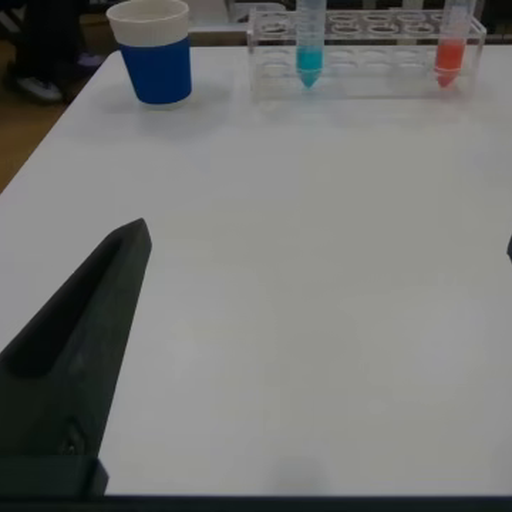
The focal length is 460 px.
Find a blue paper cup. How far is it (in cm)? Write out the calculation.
Position in the image: (151, 23)
Opposite edges: (123, 55), (188, 52)
Size in the image = √((188 − 123)² + (55 − 52)²) = 65 px
True size ≈ 6.2 cm
Depth = focal length × true size / size in the image = 460 × 6.2 / 65 = 43.9 cm
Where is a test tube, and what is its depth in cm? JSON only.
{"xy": [309, 76], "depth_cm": 47.8}
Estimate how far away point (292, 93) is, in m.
0.51
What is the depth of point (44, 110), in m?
2.06
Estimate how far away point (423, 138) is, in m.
0.44
